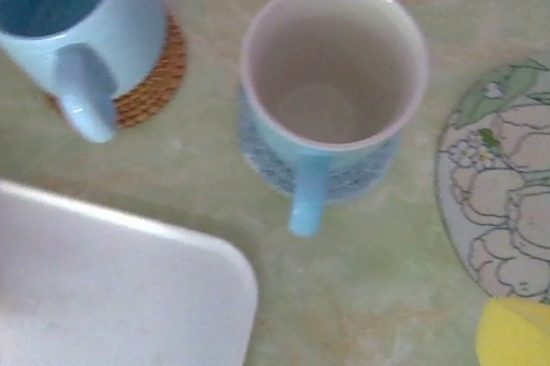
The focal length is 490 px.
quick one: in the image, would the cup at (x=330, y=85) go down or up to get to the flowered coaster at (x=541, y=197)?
Down.
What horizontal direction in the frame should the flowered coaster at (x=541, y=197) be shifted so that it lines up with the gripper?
Left.
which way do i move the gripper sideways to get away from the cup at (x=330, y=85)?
Left.
